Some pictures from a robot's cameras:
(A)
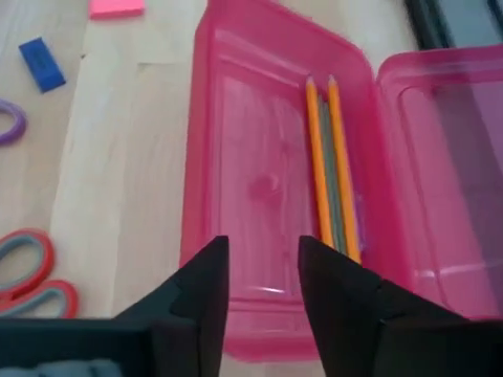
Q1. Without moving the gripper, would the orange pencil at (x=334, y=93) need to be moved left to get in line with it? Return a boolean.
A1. True

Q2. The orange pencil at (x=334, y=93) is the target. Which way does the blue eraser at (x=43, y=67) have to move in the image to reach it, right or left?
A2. Right.

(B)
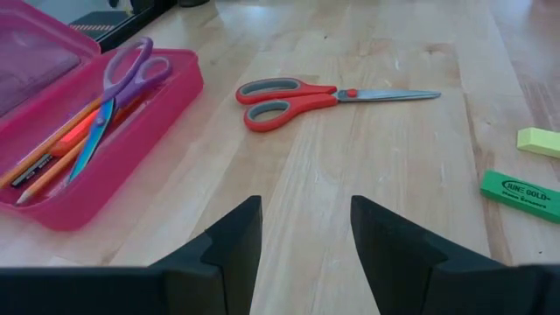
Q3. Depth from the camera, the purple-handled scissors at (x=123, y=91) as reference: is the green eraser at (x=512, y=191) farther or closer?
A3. Closer.

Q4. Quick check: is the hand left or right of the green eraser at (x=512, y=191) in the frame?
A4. Left.

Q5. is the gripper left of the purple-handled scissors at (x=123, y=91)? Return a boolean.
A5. False

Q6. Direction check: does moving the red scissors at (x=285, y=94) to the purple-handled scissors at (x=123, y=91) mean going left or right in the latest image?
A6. Left.

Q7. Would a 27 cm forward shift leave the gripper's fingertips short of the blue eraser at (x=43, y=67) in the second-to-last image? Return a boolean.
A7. False

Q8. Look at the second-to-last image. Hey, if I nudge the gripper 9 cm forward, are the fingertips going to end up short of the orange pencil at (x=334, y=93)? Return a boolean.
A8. True

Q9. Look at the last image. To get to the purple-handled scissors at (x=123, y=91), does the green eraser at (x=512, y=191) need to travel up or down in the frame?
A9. Up.

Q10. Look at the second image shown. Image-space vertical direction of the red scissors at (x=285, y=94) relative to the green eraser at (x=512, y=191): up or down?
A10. Up.

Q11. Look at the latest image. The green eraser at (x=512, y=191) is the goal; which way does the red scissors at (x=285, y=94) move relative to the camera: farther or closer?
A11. Closer.

